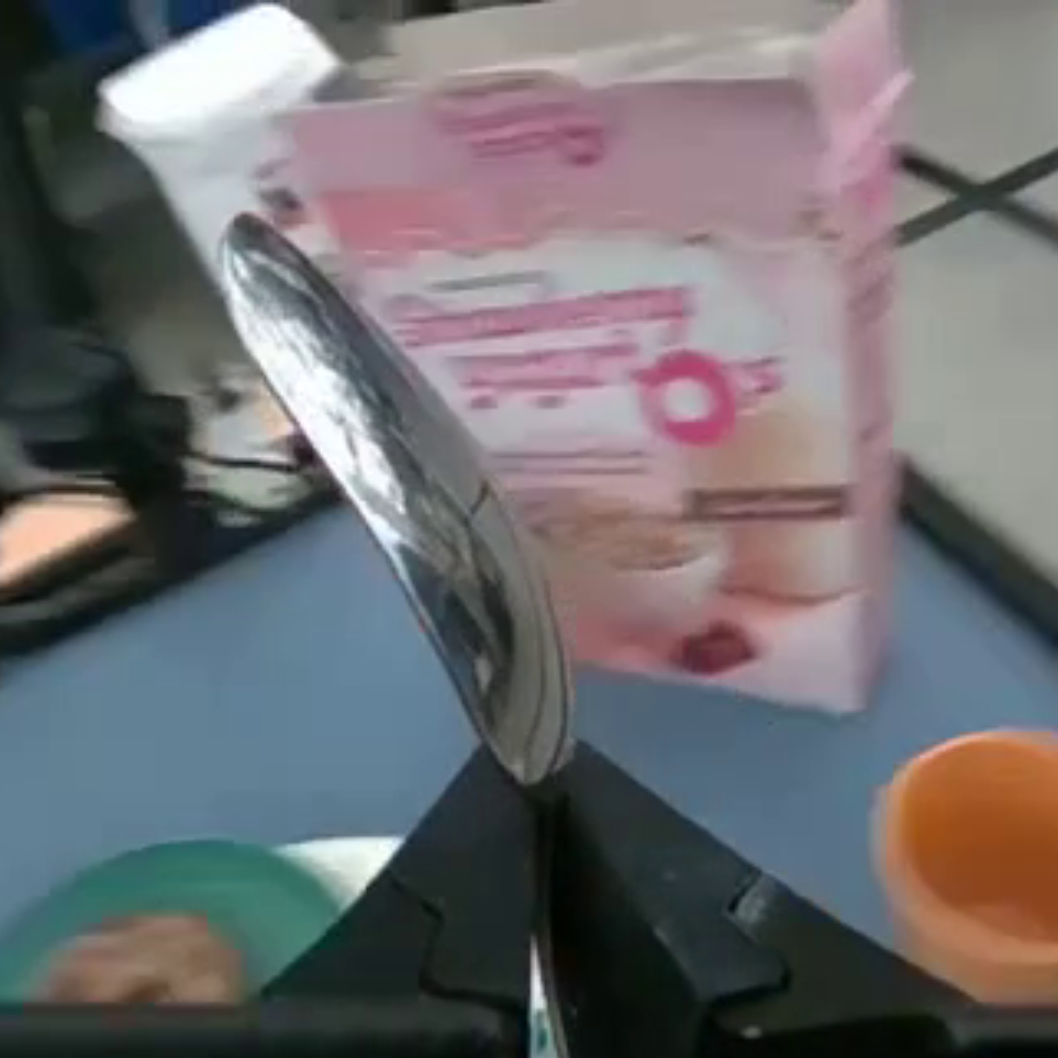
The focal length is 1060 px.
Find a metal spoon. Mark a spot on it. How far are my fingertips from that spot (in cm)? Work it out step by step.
Where the fingertips would meet: at (520, 780), depth ≈ 10.9 cm
Metal spoon: at (390, 496), depth ≈ 9.6 cm
Forward = object depth − fingertip depth = 9.6 − 10.9 = -1.3 cm
Right of the fingertips ≈ -1.3 cm
Down from the fingertips ≈ -2.8 cm
Total distance = √(forward² + right² + down²) = √((-1.3)² + (-1.3)² + (-2.8)²) = 3.3 cm
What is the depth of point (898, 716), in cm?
48.5
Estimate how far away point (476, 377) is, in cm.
43.4
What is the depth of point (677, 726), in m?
0.518
